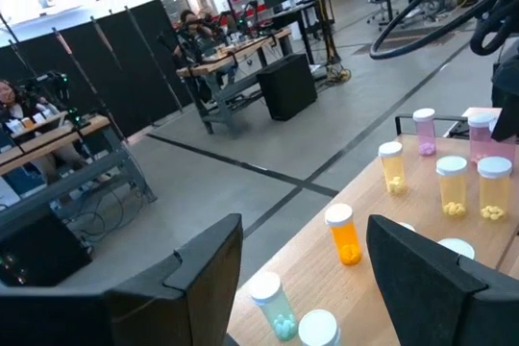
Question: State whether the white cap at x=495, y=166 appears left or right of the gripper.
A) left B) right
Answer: B)

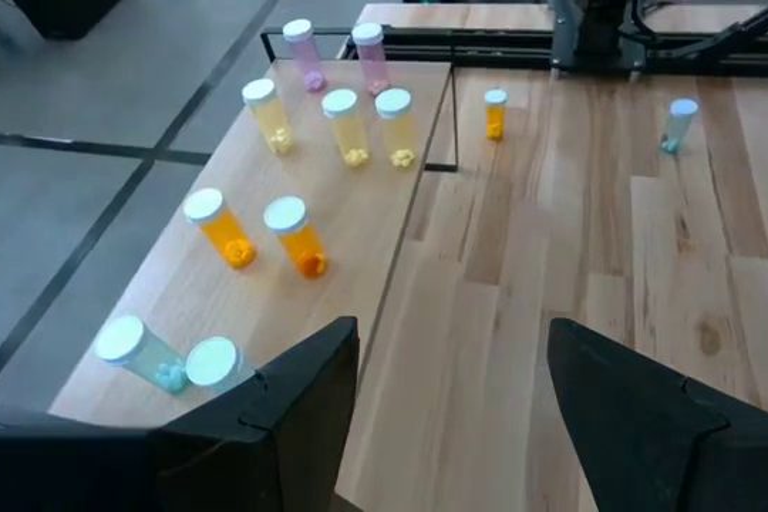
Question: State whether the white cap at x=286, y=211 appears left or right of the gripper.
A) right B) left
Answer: B)

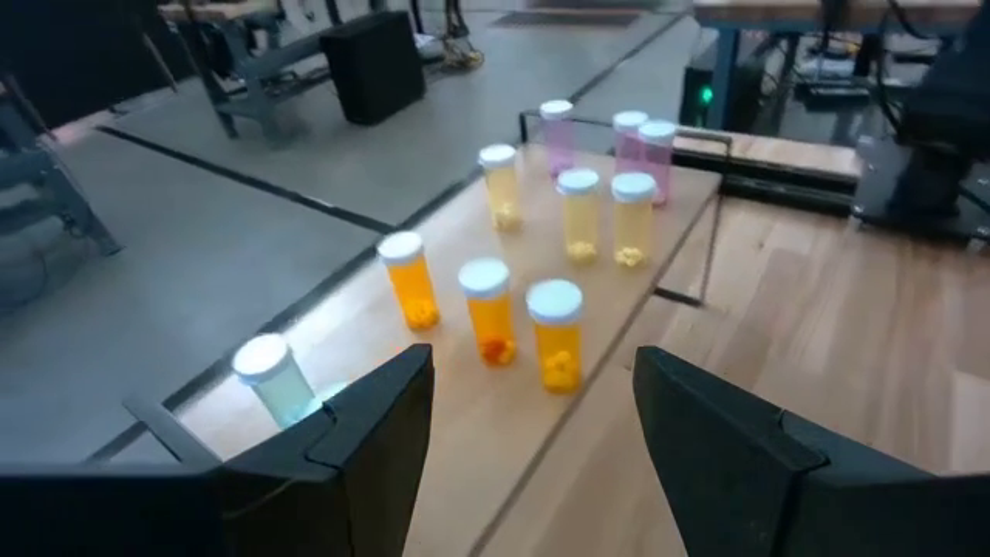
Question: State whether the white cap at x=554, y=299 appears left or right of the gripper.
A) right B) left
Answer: A)

